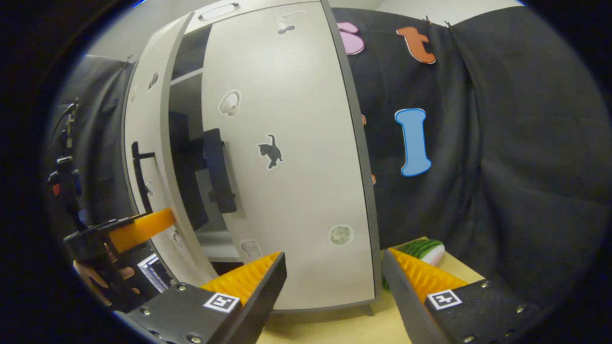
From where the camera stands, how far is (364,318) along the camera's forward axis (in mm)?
367

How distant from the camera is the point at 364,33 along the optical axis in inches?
23.14

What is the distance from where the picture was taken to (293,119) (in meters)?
0.291

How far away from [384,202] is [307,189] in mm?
481

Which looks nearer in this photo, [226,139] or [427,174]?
[226,139]

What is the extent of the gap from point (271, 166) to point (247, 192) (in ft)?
0.213

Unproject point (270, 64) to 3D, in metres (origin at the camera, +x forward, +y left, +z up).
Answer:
(0.279, 0.069, 0.210)

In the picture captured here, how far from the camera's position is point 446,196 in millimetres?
656

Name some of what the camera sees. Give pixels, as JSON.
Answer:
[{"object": "wooden tabletop", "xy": [338, 343]}]

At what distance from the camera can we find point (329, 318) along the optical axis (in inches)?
15.73

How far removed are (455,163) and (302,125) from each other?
2.354 ft

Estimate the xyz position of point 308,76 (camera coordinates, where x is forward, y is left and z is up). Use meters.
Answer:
(0.280, 0.001, 0.178)

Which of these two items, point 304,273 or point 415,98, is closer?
point 304,273

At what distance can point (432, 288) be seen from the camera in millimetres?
69

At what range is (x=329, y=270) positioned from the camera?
32.1 centimetres

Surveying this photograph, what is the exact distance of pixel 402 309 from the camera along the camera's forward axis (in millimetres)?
75

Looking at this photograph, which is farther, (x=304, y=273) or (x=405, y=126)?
(x=405, y=126)

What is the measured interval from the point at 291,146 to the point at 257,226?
16.5cm
